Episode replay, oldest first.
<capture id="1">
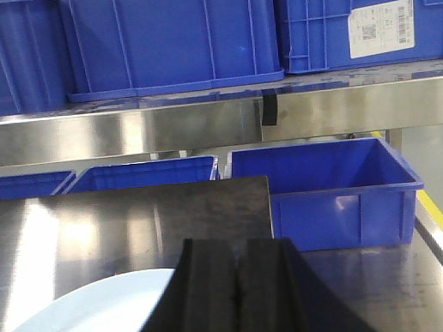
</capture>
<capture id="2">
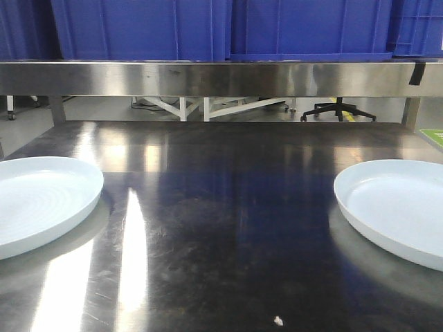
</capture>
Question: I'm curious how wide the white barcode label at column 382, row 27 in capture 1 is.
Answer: roughly 98 millimeters

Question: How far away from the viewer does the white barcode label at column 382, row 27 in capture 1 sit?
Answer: roughly 656 millimeters

